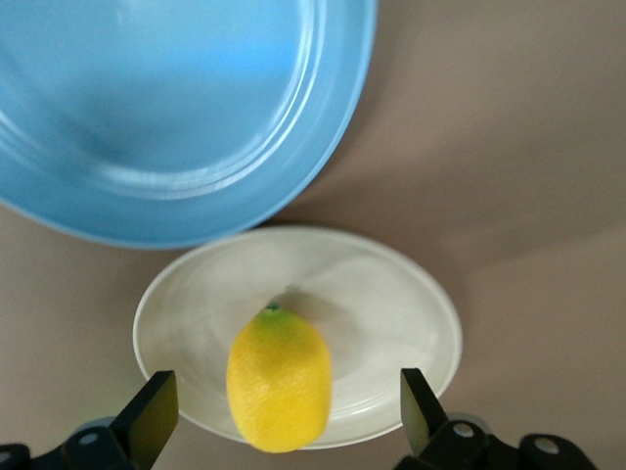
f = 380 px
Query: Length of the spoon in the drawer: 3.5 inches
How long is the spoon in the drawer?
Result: The spoon in the drawer is 3.5 inches long.
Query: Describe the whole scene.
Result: A white oval dish holding a yellow lemon rests on a plain brownish surface. Part of a larger blue plate fills the upper left, and two black gripper fingers reach in from the bottom corners. Soft shadows fall across the surface on the right.
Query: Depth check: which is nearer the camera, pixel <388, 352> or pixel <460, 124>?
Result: Pixel <460, 124>
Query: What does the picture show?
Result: A yellow lemon sits on a white oval dish between two dark gripper fingers, with a blue plate nearby.
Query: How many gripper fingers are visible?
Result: Two gripper fingers are visible.
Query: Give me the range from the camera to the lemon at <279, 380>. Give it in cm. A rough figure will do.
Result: Approximately 19 centimetres
